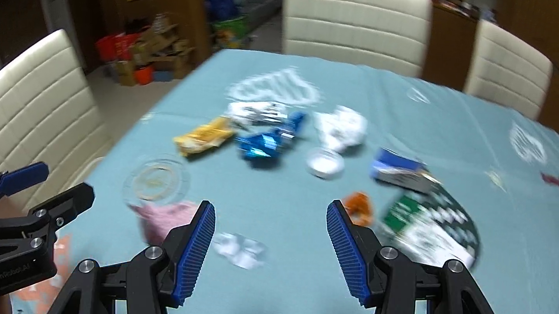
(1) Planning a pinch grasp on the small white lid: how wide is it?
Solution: Looks like 4.5cm.
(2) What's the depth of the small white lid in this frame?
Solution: Somewhere near 28.6cm.
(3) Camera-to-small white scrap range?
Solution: Roughly 21.7cm from the viewpoint.
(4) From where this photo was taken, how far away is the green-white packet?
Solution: 17.9cm from the camera.
